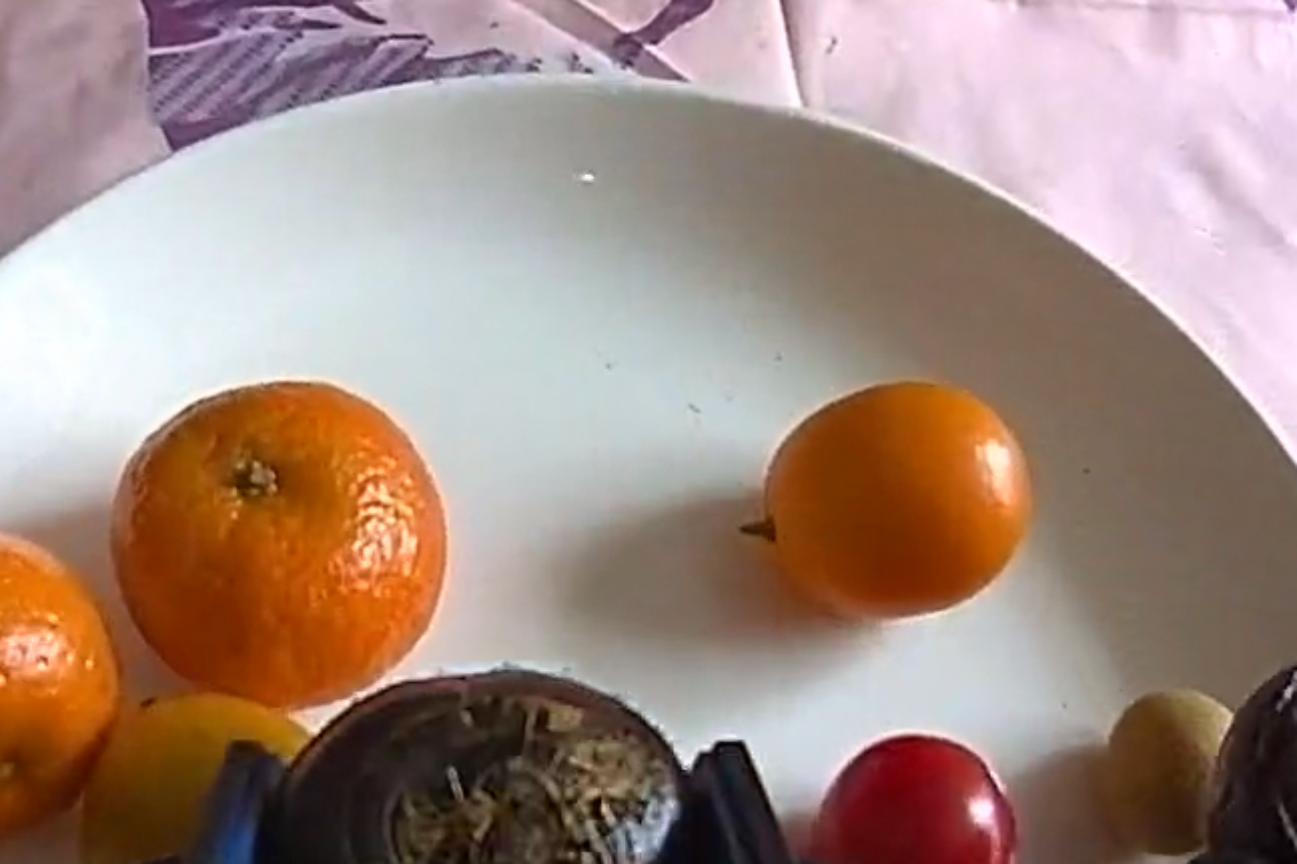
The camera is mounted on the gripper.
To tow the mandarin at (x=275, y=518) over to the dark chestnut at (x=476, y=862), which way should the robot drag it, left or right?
right

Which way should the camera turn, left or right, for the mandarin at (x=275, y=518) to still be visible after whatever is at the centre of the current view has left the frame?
left

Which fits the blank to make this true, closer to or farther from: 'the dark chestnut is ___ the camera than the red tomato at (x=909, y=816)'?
closer to

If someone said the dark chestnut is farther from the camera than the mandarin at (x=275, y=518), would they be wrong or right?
wrong

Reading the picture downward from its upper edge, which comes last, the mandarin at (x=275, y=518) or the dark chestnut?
the dark chestnut

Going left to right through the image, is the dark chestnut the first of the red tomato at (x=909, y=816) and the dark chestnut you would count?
yes

